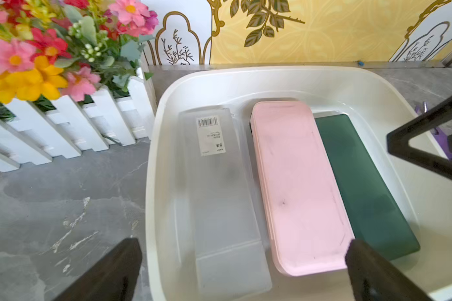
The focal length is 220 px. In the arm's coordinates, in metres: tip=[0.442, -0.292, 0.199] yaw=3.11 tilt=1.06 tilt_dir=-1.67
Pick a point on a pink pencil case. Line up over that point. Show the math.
Pink pencil case: at (310, 233)
Spot straight below the gripper: (221, 269)
Offset right in the image ≈ 0.092 m
Offset up in the image ≈ 0.031 m
Image right, in the arm's axes = (cos(yaw), sin(yaw)) = (cos(3.11), sin(3.11)) = (-1.000, 0.032)
Image up, in the arm's axes = (-sin(yaw), cos(yaw)) = (-0.032, -1.000)
Move = offset right × image right + offset up × image up = 0.092 × (-1.000, 0.032) + 0.031 × (-0.032, -1.000) = (-0.093, -0.028) m
New position = tip + move = (0.442, -0.292) + (-0.093, -0.028) = (0.349, -0.320) m
Distance to move = √((-0.093)² + (-0.028)²) = 0.097 m
Lined up to begin with (within 0.02 m)? 0.097 ≥ 0.02, so no
